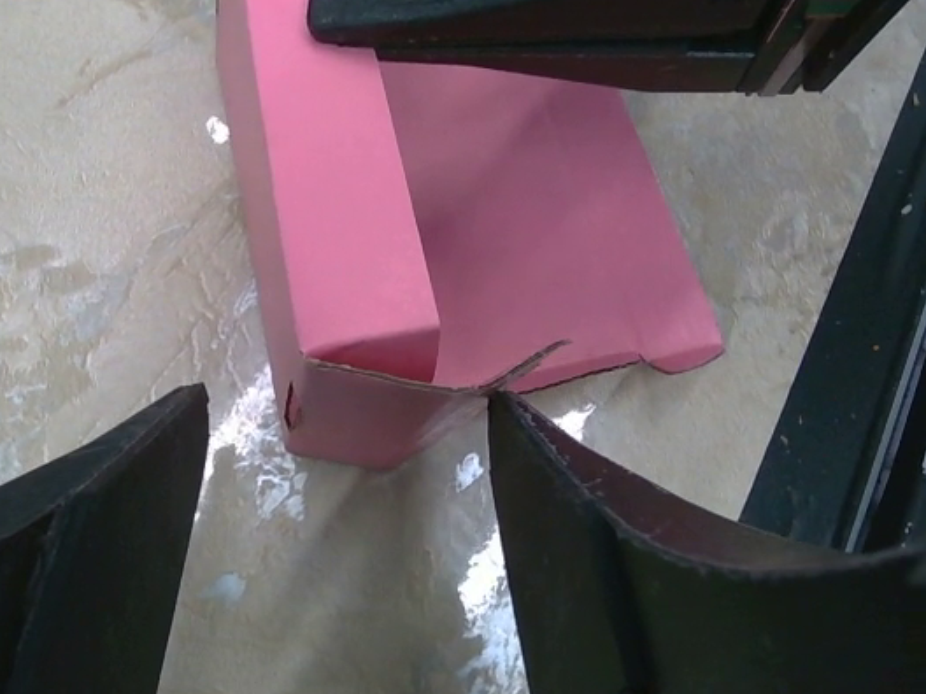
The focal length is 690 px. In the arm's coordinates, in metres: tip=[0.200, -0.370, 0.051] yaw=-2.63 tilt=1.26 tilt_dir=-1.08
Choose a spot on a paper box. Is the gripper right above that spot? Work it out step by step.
Paper box: pixel (465, 235)
Going straight down, the gripper lands at: (347, 407)
Offset right in the picture ≈ 0.035 m
Offset up in the picture ≈ 0.063 m
Picture right, in the arm's axes = (cos(yaw), sin(yaw)) = (cos(-2.63), sin(-2.63)) = (-0.872, -0.490)
Picture up, in the arm's axes = (-sin(yaw), cos(yaw)) = (0.490, -0.872)
Move = offset right × picture right + offset up × picture up = 0.035 × (-0.872, -0.490) + 0.063 × (0.490, -0.872) = (0.000, -0.072) m
Goal = tip + move = (0.200, -0.370) + (0.000, -0.072) = (0.200, -0.442) m
Length of the move = √(0.000² + (-0.072)²) = 0.072 m
Lined up (within 0.02 m)? 0.072 ≥ 0.02, so no
